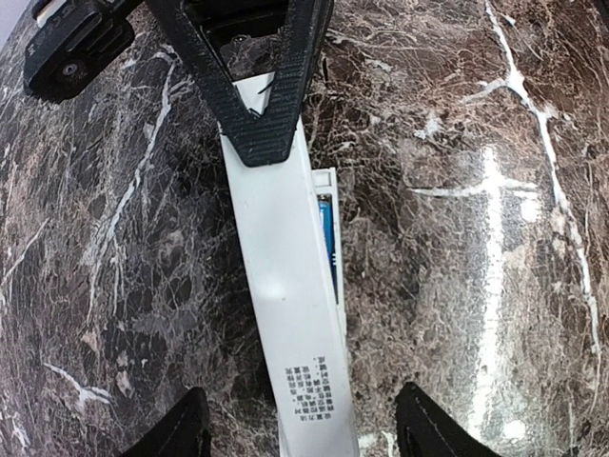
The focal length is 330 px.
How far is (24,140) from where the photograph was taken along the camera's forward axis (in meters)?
0.220

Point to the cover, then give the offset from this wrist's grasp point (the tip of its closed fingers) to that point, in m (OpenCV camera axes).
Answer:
(285, 314), offset (-0.006, -0.026, 0.014)

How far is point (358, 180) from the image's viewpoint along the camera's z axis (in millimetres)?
156

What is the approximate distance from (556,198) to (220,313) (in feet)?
0.608

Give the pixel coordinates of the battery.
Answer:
(329, 237)

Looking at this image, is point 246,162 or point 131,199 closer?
point 246,162

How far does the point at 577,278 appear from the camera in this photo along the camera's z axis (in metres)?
0.124

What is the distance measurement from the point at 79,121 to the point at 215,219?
153 mm

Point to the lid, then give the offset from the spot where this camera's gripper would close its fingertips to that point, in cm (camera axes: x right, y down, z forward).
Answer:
(285, 286), offset (-0.6, -3.6, 1.4)

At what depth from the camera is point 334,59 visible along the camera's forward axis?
0.171 metres

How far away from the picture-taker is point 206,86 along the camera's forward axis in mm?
97

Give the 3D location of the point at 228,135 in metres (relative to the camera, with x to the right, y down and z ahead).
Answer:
(-0.022, -0.031, 0.103)

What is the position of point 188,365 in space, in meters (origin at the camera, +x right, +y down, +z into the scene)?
(-0.056, 0.071, 0.155)

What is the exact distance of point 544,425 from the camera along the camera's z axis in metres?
0.113

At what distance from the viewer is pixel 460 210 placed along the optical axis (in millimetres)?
144

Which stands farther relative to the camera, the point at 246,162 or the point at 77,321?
the point at 77,321

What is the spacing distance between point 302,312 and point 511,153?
135mm

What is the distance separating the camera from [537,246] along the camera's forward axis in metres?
0.132

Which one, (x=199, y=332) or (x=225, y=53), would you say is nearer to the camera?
(x=199, y=332)

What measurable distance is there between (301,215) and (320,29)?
0.210ft
